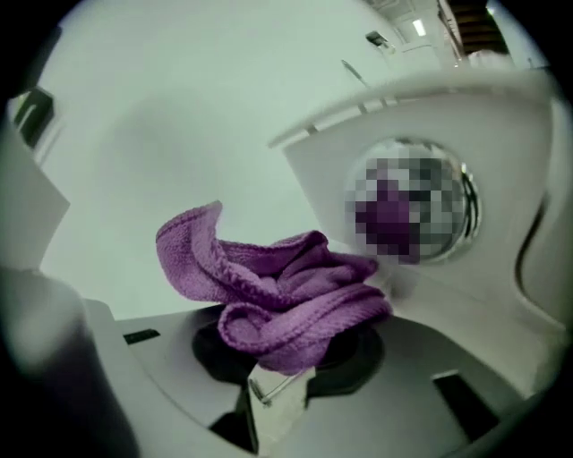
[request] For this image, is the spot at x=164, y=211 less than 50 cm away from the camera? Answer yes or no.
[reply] Yes
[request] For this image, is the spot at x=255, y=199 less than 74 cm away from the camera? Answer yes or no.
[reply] Yes
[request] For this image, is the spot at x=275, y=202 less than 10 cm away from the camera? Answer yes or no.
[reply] No
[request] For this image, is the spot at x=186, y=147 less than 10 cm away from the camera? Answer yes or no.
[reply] No
